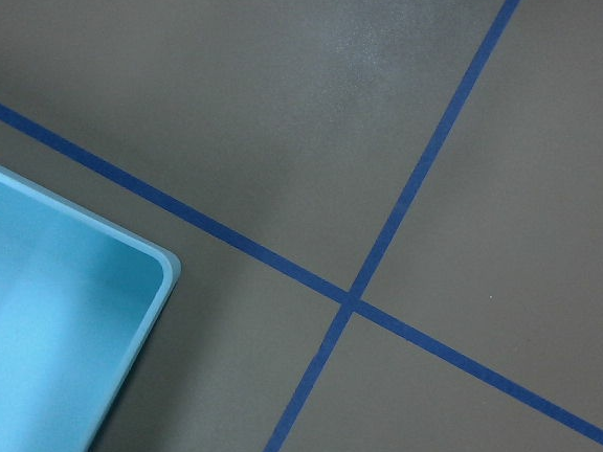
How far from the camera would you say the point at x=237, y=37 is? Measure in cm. Estimated at 34.9 cm.
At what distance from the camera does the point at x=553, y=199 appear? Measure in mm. Estimated at 367 mm.
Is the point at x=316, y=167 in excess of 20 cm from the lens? yes
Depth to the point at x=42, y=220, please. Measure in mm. Depth: 333 mm.
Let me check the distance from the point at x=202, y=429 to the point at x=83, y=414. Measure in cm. About 8.2 cm, straight-line.
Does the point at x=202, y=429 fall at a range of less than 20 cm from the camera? no
